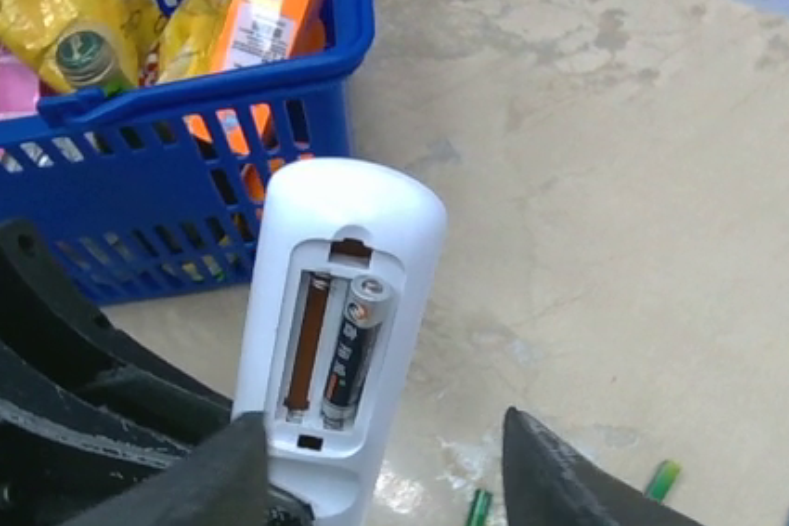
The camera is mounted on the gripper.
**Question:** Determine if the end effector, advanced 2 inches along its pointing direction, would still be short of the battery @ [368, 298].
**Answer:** no

